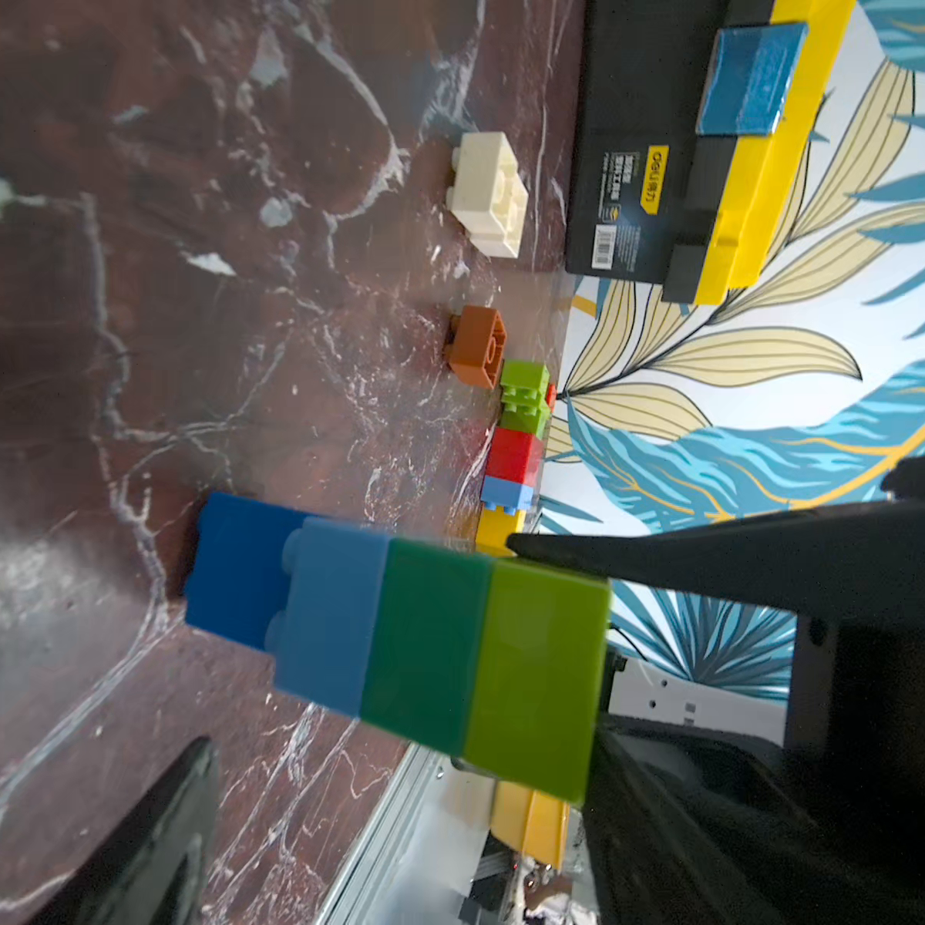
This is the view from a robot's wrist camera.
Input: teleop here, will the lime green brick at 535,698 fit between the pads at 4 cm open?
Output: yes
